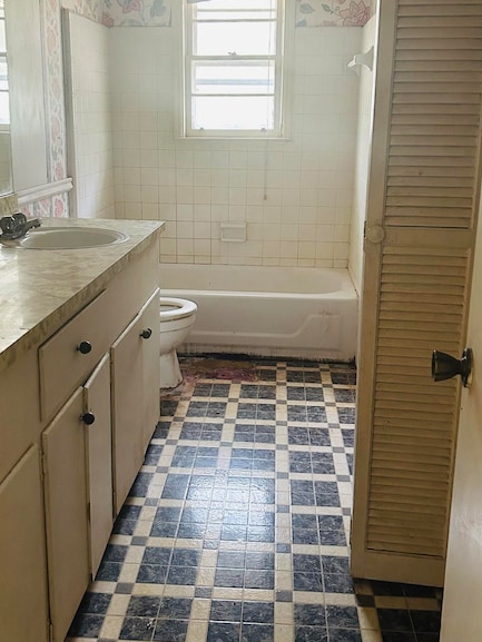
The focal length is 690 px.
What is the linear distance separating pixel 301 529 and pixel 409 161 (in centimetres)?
125

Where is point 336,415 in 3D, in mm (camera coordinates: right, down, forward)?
(434, 428, 3170)

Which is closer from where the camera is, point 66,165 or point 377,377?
point 377,377

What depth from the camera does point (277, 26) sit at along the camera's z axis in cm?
408

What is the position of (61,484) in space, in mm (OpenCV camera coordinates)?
(-414, 376, 1600)

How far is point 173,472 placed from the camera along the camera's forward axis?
262 centimetres

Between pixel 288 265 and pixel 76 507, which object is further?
pixel 288 265

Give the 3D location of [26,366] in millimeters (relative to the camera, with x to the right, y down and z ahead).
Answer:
(-427, 90, 1362)

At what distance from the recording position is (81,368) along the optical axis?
5.69 ft

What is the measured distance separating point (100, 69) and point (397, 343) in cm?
288

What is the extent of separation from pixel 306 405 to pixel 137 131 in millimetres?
2108

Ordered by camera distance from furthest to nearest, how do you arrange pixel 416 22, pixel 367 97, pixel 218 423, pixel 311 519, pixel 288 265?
pixel 288 265, pixel 367 97, pixel 218 423, pixel 311 519, pixel 416 22

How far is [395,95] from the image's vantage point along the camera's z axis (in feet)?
5.47

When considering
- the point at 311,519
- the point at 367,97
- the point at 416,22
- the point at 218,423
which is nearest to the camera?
the point at 416,22

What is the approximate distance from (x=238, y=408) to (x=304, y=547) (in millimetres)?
1084

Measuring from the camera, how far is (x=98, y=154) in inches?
156

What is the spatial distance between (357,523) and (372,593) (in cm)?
20

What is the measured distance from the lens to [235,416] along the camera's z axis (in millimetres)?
3129

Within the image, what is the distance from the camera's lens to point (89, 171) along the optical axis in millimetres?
3780

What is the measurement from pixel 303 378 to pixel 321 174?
1378 mm

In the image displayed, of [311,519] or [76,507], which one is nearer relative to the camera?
[76,507]

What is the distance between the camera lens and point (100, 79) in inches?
155

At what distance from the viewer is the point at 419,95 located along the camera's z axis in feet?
5.45
